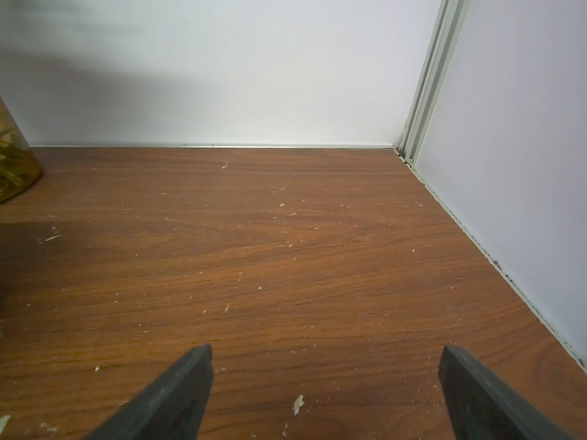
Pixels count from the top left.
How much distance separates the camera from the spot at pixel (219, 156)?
43.9cm, roughly.
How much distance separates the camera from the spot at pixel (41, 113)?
39.9cm, roughly.
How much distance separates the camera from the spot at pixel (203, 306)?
21.7cm, roughly.
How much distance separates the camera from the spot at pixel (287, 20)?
36.0cm, roughly.
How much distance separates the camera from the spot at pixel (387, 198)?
36.1cm, roughly.
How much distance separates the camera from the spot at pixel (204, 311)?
21.4cm, roughly.
